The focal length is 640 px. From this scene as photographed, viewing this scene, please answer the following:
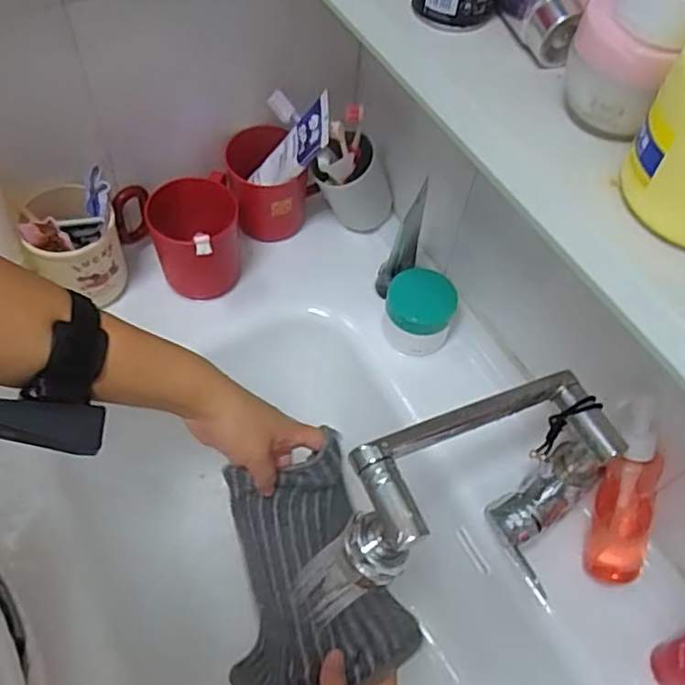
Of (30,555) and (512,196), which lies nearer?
(512,196)

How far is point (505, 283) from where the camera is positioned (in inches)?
25.64

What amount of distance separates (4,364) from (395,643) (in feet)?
1.151

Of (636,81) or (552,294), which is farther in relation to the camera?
(552,294)

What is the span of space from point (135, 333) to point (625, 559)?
0.430 m

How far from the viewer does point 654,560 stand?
0.551 metres

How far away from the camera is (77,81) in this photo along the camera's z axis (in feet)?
1.784

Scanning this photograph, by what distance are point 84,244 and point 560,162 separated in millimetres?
419

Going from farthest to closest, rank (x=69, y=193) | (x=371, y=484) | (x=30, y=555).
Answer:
(x=69, y=193) > (x=30, y=555) > (x=371, y=484)

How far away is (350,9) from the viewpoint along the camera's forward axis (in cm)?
41.9

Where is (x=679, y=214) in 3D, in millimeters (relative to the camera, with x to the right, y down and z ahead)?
(159, -60, 300)

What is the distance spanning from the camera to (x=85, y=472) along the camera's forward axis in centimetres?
61.8

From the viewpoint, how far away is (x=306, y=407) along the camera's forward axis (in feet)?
2.177

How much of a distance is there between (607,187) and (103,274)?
0.466m

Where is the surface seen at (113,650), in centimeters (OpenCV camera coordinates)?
(-19.1, 25.6, 52.9)

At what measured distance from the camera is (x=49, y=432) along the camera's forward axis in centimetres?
42.5

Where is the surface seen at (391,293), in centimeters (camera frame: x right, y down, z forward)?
(4.8, -4.8, 63.0)

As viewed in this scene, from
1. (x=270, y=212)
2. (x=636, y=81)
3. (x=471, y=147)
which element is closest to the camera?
(x=636, y=81)

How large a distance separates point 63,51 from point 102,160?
104 millimetres

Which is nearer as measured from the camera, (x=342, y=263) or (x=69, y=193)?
(x=69, y=193)

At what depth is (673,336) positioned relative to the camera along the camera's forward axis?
291mm

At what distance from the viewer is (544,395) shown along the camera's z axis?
1.578 feet

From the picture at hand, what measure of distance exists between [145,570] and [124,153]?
38.8 cm
